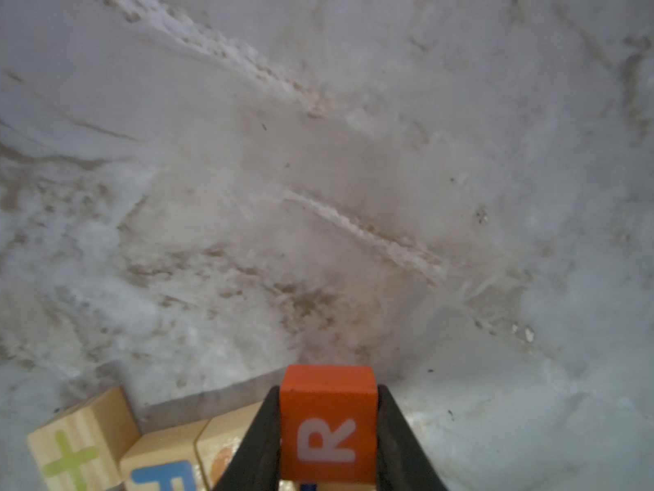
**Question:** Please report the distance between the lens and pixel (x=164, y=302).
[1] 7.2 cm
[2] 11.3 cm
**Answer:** 2

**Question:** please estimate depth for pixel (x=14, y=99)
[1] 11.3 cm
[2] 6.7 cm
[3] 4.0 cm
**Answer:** 1

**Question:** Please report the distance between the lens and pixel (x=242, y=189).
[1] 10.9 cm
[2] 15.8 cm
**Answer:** 1

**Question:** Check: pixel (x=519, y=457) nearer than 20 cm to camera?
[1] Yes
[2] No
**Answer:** 1

